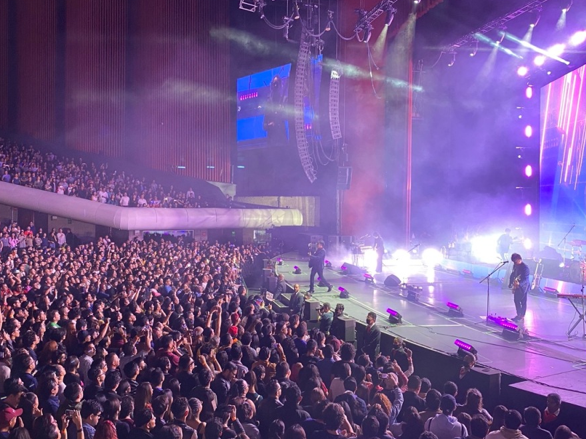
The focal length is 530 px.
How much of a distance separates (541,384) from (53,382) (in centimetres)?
487

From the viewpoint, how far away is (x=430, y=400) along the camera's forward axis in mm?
4245

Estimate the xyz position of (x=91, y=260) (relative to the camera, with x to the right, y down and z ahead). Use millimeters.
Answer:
(-4933, 1009, 13052)

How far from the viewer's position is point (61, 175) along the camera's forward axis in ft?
60.4

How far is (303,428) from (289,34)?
19.6 metres

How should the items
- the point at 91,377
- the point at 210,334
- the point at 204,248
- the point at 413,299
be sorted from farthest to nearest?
the point at 204,248, the point at 413,299, the point at 210,334, the point at 91,377

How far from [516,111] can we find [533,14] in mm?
4512

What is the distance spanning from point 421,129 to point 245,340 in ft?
46.2

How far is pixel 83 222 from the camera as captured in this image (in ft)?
62.8

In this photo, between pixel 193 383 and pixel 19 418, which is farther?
pixel 193 383

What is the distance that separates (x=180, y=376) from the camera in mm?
4908

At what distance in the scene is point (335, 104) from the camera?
16490 millimetres

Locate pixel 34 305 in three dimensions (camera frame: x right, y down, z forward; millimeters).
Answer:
(-3526, 1173, 7304)

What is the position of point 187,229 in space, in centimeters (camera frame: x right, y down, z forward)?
(-382, 36, 1921)

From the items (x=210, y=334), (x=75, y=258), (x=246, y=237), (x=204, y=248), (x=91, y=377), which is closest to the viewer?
(x=91, y=377)

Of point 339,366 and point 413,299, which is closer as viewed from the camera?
point 339,366

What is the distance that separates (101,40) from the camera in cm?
2171

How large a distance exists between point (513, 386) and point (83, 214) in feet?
48.7

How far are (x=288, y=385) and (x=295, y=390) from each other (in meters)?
0.31

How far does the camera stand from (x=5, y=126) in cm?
2234

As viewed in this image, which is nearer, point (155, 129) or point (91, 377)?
point (91, 377)

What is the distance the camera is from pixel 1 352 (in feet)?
16.4

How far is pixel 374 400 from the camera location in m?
4.50
